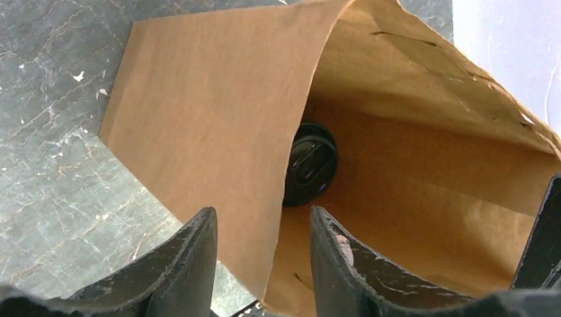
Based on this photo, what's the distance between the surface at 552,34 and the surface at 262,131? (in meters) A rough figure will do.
0.64
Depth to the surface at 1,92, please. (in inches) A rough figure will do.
13
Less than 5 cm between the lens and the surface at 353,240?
nope
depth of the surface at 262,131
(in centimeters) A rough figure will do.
17
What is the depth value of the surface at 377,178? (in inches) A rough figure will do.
14
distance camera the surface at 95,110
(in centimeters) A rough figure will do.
37
